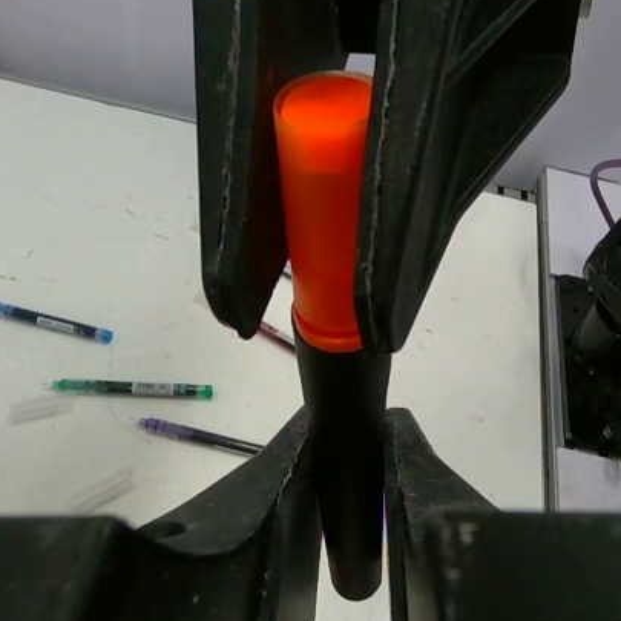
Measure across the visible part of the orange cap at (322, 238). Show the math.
Physical span ~ 4.0 cm
Opposite edges: (322, 72), (322, 348)
Apparent span = 348 - 72 = 276 px
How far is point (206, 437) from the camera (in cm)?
44.0
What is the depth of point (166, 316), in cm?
50.8
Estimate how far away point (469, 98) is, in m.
0.107
